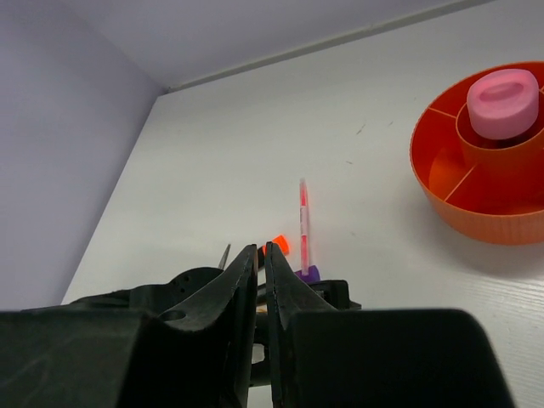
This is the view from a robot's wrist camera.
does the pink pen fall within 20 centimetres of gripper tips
no
